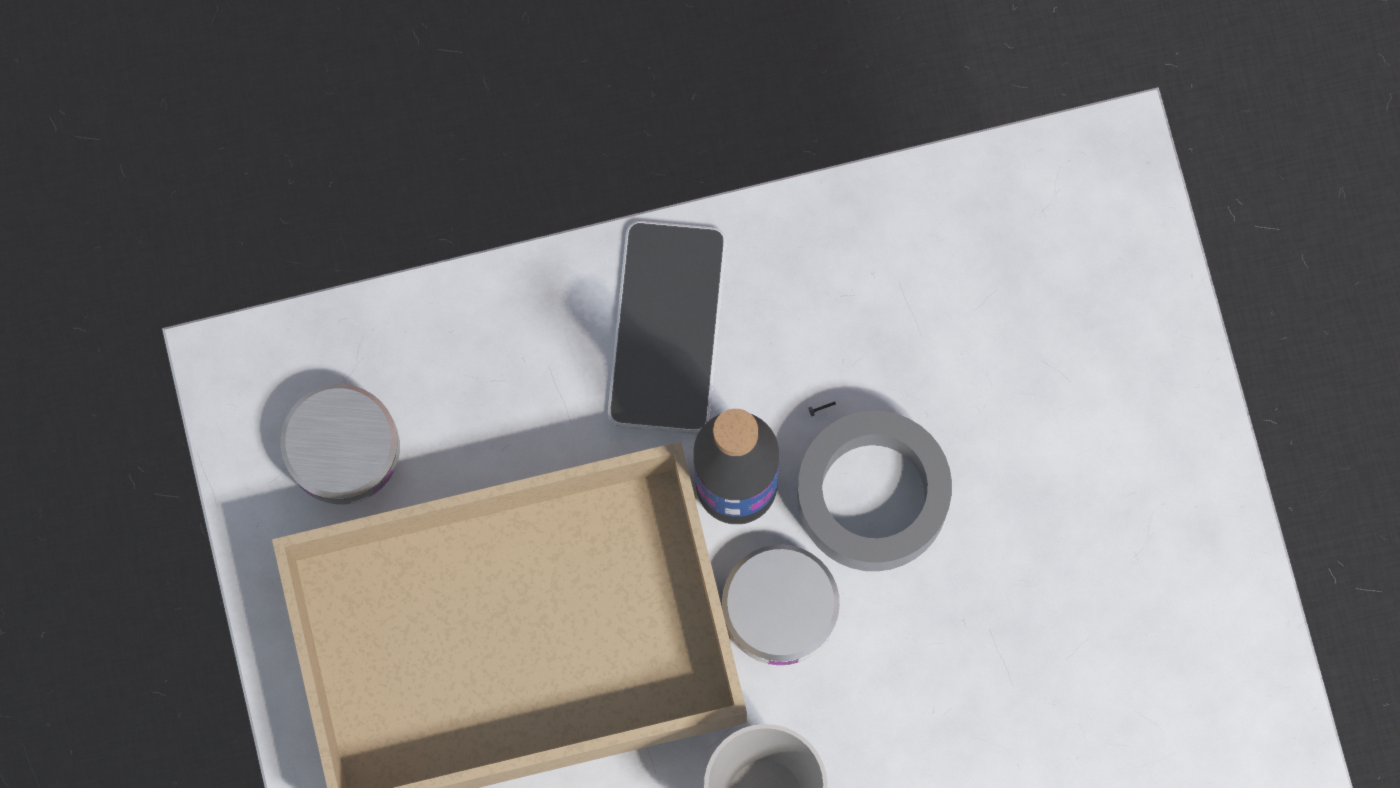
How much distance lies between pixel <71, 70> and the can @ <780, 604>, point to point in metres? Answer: Roughly 1.24 meters.
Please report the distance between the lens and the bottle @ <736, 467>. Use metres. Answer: It's about 2.58 meters away.
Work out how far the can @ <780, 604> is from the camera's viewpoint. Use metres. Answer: About 2.70 meters.
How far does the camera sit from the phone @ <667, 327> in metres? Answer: 2.77 meters or so.
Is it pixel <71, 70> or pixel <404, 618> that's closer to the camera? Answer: Pixel <404, 618>, it seems.
